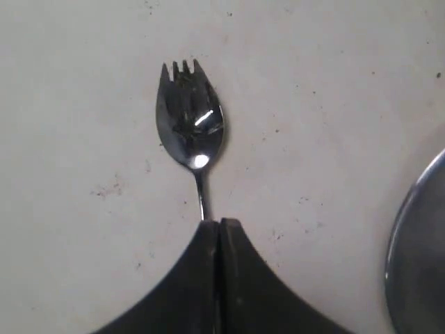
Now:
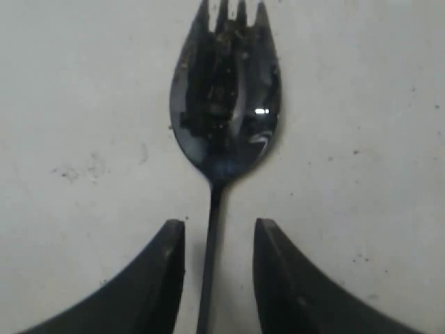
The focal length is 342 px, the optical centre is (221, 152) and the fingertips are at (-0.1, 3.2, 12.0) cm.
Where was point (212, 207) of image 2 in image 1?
[198, 189]
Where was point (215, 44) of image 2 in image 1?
[176, 87]
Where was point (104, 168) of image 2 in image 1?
[124, 182]
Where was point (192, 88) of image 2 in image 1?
[169, 116]
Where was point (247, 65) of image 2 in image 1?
[196, 94]
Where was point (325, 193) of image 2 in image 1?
[267, 161]
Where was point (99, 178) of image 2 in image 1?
[122, 190]
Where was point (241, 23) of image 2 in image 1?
[187, 72]
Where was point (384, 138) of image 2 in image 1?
[290, 118]
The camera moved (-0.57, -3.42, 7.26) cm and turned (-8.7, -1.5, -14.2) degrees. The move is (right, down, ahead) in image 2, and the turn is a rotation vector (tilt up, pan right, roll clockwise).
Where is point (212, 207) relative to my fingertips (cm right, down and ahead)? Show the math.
In image 1: (198, 189)
Lens distortion: small
Corrected for the turn = (198, 189) rotated by (8.7, 1.5, 14.2) degrees = (205, 132)
Shift in y = 132 - 207 = -75 px
Pixels from centre = 132 - 152 = -20 px
Depth = (focal length * move down - pixels from centre * move ahead) / shift = (342 * (-3.42) - (-20) * 7.26) / (-75) = (-1169.64 - (-145.2)) / (-75) = -1024.44 / (-75) = 13.7 cm
Right of the camera = (x - centre x) * depth / focal length = (212 - 221) * 13.7 / 342 = -0.4 cm
Down from the camera = (y - centre y) * depth / focal length = (207 - 152) * 13.7 / 342 = 2.2 cm
From the fingertips = (right, down, depth) - fingertips = (-0.4, 2.2, 13.7) - (-0.1, 3.2, 12.0) = (-0.3, -1.0, 1.7) cm
Between the fingers? no
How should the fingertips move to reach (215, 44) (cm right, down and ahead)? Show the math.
In image 1: (176, 87)
Lens distortion: small
Corrected for the turn = (176, 87) rotated by (8.7, 1.5, 14.2) degrees = (208, 23)
Shift in y = 23 - 44 = -21 px
Pixels from centre = 23 - 152 = -129 px
Depth = (focal length * move down - pixels from centre * move ahead) / shift = (342 * (-3.42) - (-129) * 7.26) / (-21) = (-1169.64 - (-936.54)) / (-21) = -233.1 / (-21) = 11.1 cm
Right of the camera = (x - centre x) * depth / focal length = (215 - 221) * 11.1 / 342 = -0.2 cm
Down from the camera = (y - centre y) * depth / focal length = (44 - 152) * 11.1 / 342 = -3.5 cm
From the fingertips = (right, down, depth) - fingertips = (-0.2, -3.5, 11.1) - (-0.1, 3.2, 12.0) = (-0.1, -6.7, -0.9) cm
Between the fingers? no
